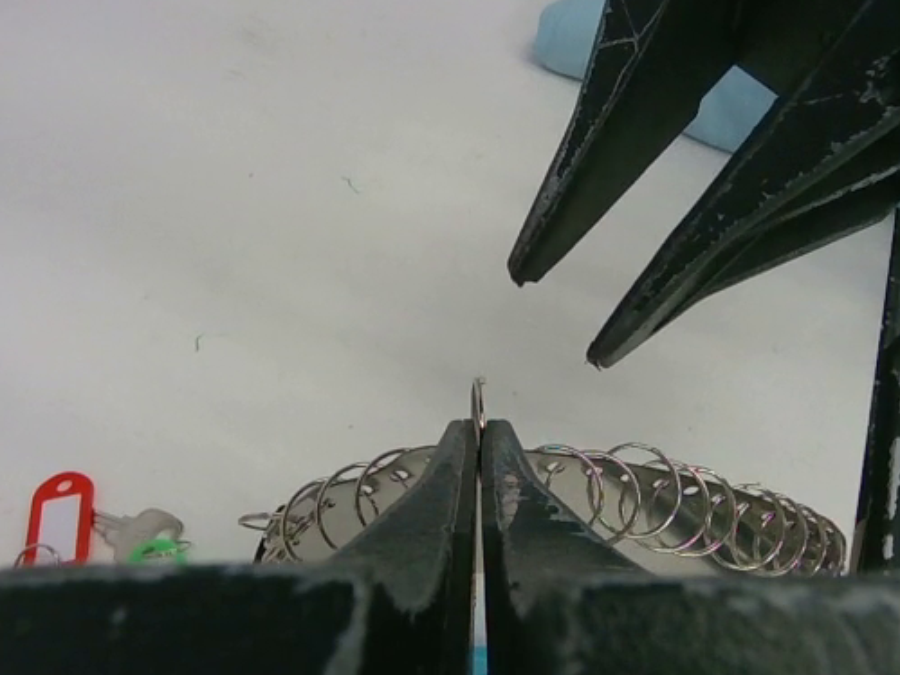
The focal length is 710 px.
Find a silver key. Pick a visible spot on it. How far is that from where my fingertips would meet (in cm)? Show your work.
Where the fingertips would meet: at (479, 434), depth ≈ 14.9 cm
Silver key: at (125, 533), depth ≈ 27.2 cm
Ahead = object depth − fingertip depth = 27.2 − 14.9 = 12.3 cm
Right of the fingertips ≈ -14.0 cm
Down from the fingertips ≈ 5.5 cm
Straight-line distance = √(ahead² + right² + down²) = √(12.3² + (-14.0)² + 5.5²) = 19.4 cm
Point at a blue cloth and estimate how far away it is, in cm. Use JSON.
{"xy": [738, 101], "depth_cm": 45.0}
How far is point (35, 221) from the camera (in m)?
0.372
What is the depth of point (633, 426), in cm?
32.8
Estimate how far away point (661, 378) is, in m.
0.347
